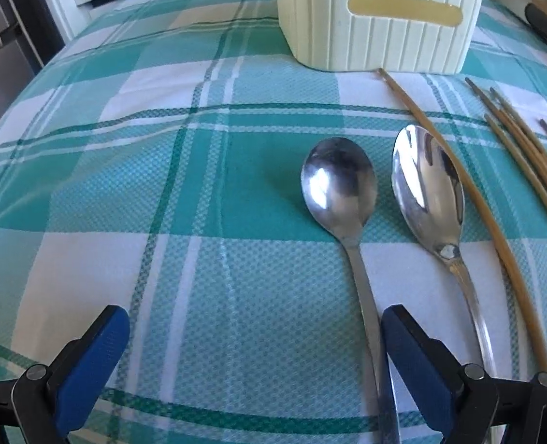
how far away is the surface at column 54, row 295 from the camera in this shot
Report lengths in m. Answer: Somewhere near 0.121m.
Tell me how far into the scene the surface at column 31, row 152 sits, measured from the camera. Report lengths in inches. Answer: Depth: 7.2in.
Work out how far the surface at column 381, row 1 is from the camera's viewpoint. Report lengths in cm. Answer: About 15.2cm.
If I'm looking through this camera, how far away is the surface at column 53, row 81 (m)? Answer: Roughly 0.248m from the viewpoint.
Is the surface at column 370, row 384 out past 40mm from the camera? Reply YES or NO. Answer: YES.
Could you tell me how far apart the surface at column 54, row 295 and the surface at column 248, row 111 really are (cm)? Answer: Just about 15.8cm.
